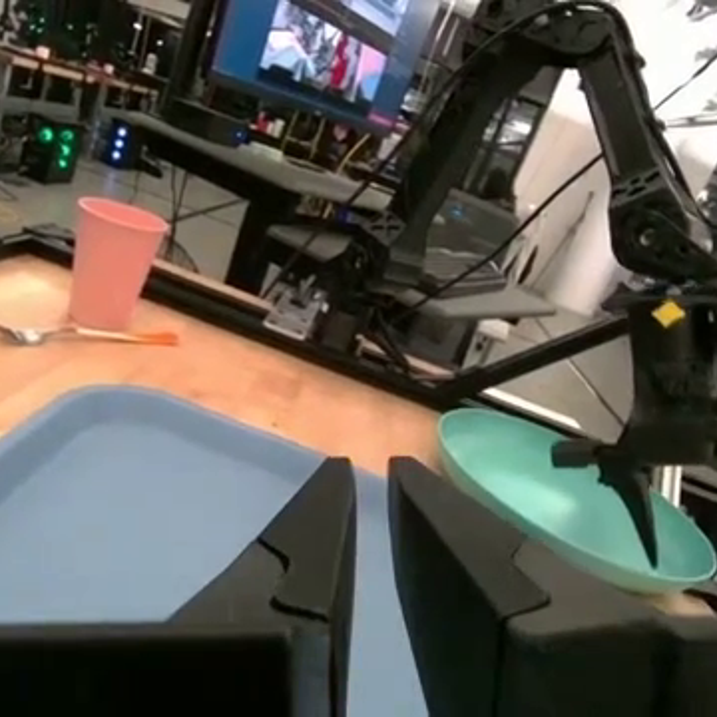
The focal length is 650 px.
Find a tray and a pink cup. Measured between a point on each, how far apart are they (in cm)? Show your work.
Tray: pixel (88, 520), depth ~ 35.7 cm
Pink cup: pixel (120, 230), depth ~ 56.5 cm
Offset in the image plane ~ 20.9 cm
Depth offset = 56.5 - 35.7 = 20.8 cm
Straight-line distance = sqrt(offset in the image plane**2 + depth offset**2) = sqrt(20.9**2 + 20.8**2) = 29.5 cm
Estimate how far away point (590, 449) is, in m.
0.520
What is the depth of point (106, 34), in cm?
461.9
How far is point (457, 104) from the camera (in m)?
0.608
